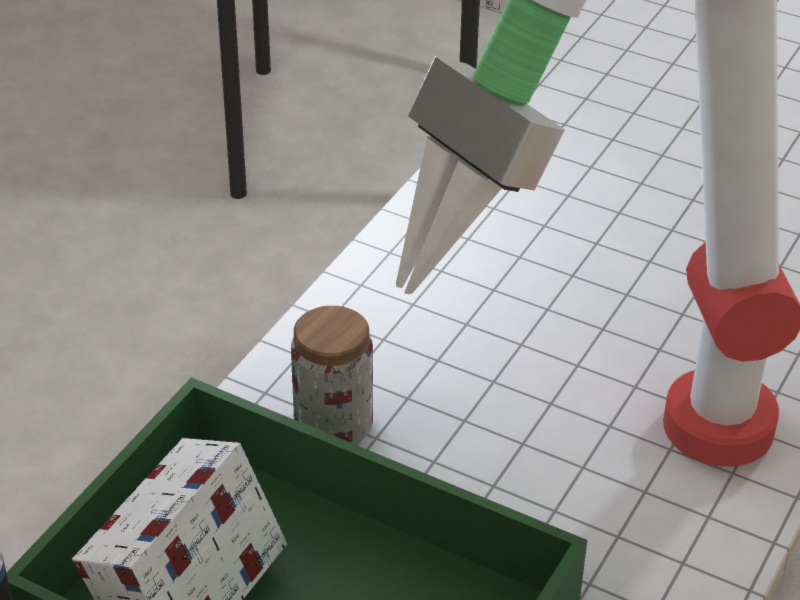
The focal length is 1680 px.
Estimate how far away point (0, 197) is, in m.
2.837
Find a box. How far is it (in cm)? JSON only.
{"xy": [186, 531], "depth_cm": 129.1}
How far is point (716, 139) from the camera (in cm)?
128.9
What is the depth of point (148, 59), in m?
3.163
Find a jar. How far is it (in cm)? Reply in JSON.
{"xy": [333, 372], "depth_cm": 144.1}
